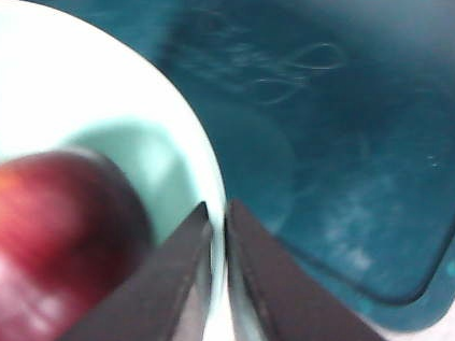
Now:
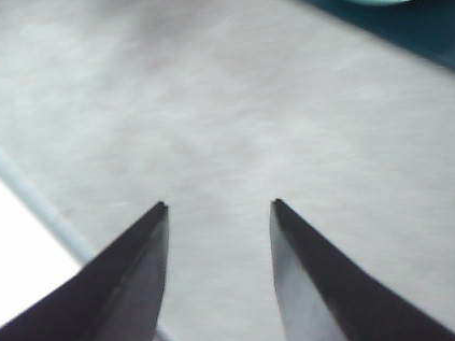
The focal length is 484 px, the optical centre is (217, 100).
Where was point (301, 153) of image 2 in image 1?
out of view
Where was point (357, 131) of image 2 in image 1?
out of view
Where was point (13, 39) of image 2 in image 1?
out of view
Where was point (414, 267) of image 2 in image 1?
out of view
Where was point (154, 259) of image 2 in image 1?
on the gripper
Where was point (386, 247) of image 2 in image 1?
out of view
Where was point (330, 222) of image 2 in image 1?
out of view
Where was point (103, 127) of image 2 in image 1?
out of view
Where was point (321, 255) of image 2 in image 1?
on the gripper
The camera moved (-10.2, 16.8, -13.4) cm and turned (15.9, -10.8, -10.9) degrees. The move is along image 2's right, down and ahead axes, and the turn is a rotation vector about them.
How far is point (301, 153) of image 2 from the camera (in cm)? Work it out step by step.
Match in image 1: out of view, so can't triangulate
Depth ≈ 33.6 cm
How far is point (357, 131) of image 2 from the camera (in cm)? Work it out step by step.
Match in image 1: out of view, so can't triangulate
Depth ≈ 33.0 cm
